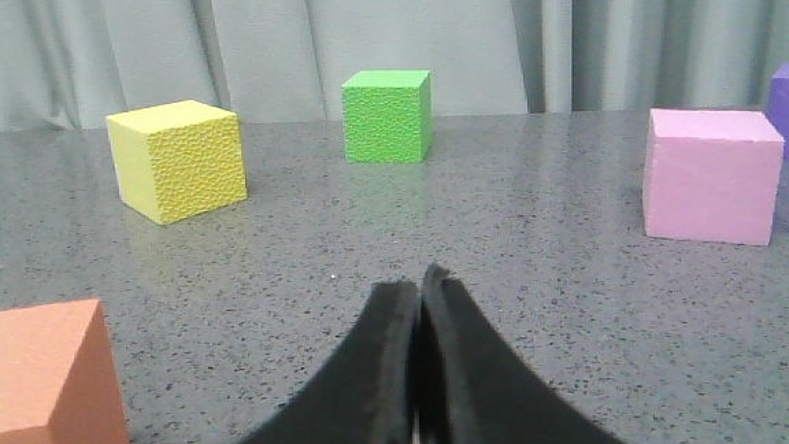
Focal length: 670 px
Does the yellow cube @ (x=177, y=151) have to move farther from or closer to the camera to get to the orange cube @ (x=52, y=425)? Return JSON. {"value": "closer"}
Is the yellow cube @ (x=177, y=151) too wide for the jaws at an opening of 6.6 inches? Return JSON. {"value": false}
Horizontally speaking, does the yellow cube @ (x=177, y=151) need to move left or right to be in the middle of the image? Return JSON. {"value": "right"}
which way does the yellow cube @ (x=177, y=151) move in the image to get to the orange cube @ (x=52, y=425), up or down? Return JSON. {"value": "down"}
